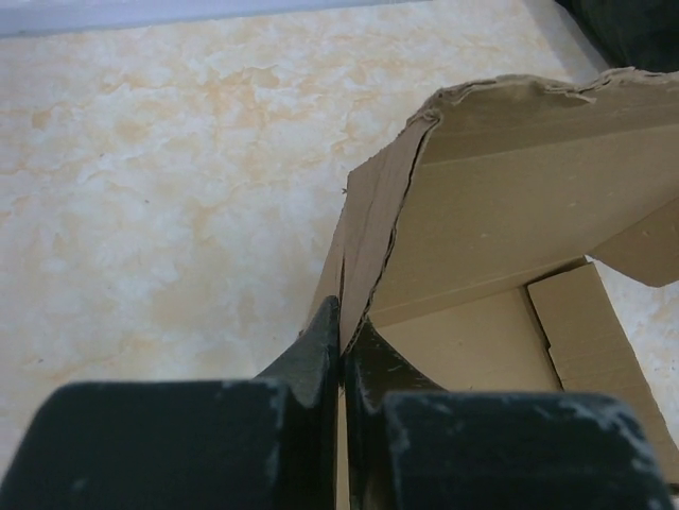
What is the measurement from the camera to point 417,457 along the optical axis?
0.100 ft

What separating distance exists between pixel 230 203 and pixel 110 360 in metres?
0.157

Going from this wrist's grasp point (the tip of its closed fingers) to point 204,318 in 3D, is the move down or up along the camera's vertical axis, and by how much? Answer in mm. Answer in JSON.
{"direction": "down", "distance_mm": 31}

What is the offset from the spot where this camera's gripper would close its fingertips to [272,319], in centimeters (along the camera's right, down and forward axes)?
(-6.1, 3.3, 19.4)

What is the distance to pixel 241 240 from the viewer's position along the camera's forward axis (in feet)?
1.176

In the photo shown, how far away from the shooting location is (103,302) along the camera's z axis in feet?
1.051

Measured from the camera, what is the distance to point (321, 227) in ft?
1.238

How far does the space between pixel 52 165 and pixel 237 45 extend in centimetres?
20.9

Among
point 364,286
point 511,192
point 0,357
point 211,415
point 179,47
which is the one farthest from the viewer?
point 179,47

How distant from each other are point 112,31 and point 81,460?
0.480 m

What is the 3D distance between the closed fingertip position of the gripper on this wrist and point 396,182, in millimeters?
64

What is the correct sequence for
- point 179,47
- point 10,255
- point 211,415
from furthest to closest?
point 179,47 > point 10,255 > point 211,415

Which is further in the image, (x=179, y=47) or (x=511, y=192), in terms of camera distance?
(x=179, y=47)

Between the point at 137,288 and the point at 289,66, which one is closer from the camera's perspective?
the point at 137,288

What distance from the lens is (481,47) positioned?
49.4cm

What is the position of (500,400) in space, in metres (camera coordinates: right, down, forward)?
(0.012, 0.012, 0.033)

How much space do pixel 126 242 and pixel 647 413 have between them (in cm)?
43.9

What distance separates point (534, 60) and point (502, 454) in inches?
23.00

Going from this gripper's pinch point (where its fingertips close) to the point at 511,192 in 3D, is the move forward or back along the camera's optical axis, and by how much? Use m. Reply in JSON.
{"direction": "forward", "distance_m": 0.034}

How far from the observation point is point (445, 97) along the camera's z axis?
100 mm

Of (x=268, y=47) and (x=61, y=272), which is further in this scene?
(x=268, y=47)

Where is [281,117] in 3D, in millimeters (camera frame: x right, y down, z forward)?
(-62, -135, 406)

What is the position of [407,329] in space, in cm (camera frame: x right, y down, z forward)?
(5.5, 6.5, 36.5)

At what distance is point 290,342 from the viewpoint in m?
0.340

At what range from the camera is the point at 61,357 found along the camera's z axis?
302 mm

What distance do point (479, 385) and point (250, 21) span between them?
1.402ft

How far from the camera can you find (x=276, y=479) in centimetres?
3.2
